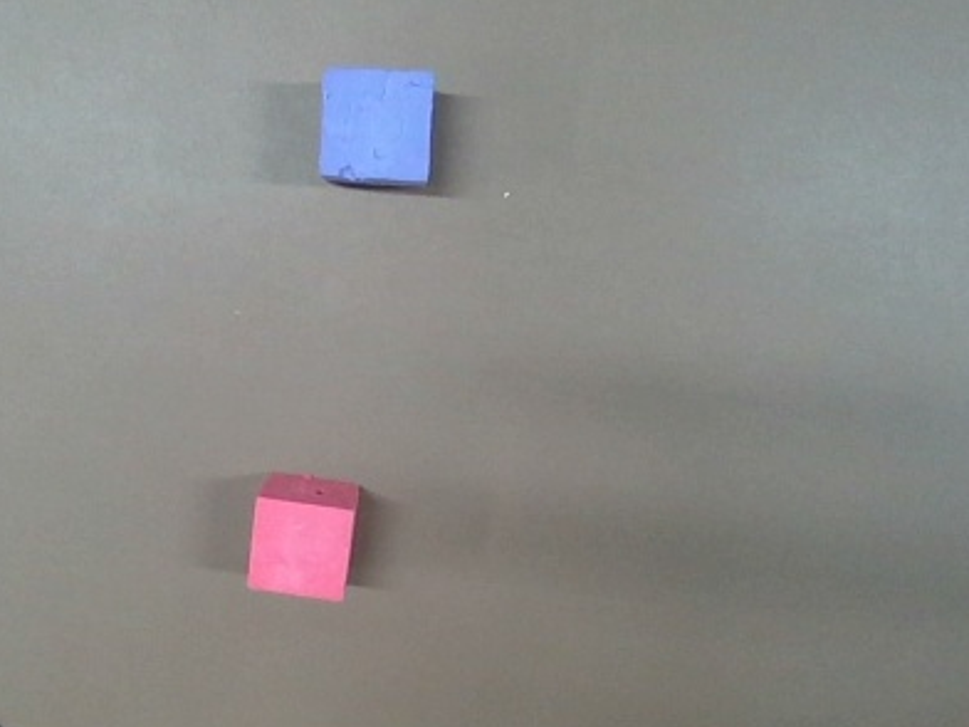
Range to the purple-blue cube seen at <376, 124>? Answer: 530 millimeters
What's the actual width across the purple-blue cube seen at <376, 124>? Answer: 62 millimeters
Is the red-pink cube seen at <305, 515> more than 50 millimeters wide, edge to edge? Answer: yes
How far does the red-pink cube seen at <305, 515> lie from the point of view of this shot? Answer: 578 millimeters
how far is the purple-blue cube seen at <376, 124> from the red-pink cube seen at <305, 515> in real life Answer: 230 millimeters
